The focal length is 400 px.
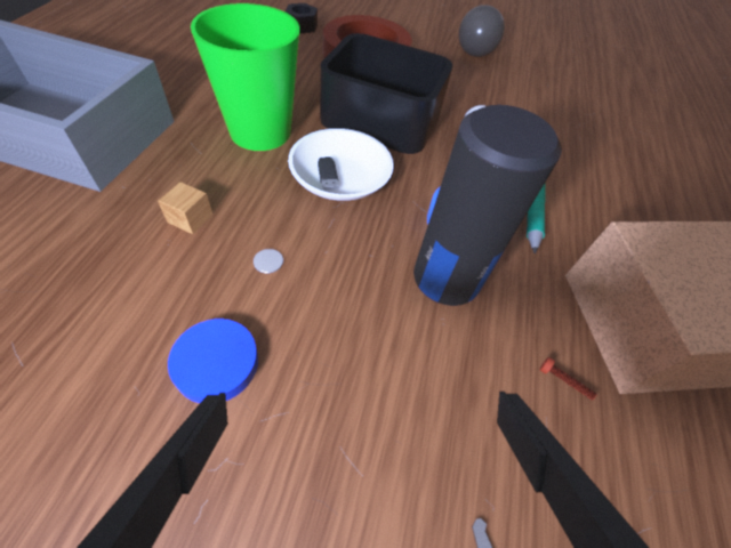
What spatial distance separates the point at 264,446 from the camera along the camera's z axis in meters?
0.230

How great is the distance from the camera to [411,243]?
33.0cm

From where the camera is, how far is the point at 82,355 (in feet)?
0.823

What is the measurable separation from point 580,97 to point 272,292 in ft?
1.490

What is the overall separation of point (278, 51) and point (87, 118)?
15.1cm

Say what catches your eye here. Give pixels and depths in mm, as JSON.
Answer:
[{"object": "box", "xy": [659, 303], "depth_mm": 237}, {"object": "cube", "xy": [185, 207], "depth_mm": 297}, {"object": "plug", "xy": [328, 172], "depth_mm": 352}, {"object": "bolt", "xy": [567, 378], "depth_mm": 265}, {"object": "cap", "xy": [213, 360], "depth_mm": 244}, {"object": "can", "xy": [483, 199], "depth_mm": 210}]

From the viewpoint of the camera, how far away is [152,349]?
257mm

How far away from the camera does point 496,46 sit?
0.504 meters

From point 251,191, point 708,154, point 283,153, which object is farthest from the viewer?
point 708,154

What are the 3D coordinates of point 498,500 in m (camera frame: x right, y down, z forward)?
(0.075, 0.128, 0.225)

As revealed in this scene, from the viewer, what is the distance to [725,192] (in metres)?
0.410

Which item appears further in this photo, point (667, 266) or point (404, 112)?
point (404, 112)

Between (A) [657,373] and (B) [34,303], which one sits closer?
(A) [657,373]

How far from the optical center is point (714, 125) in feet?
1.593

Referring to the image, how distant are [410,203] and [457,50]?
12.08 inches

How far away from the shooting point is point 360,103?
373 millimetres

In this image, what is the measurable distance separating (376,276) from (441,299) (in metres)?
0.053

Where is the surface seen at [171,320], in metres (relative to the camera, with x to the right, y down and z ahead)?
(-0.131, 0.031, 0.270)
